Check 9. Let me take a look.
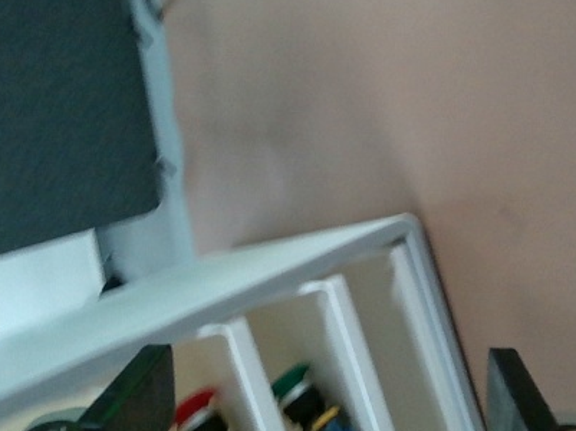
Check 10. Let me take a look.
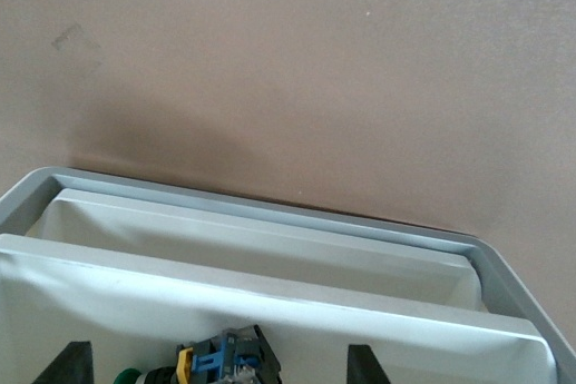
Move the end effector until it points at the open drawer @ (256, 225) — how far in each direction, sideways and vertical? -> 1.5 centimetres right and 4.1 centimetres up.
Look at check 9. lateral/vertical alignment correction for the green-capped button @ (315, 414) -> 2.4 centimetres left and 12.2 centimetres down, then it's aligned.
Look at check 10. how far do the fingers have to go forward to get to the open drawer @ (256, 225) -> 9.5 centimetres or so.
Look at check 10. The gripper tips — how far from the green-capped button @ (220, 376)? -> I estimate 2.9 centimetres.
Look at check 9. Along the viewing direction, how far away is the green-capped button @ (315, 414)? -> It's about 37.6 centimetres away.
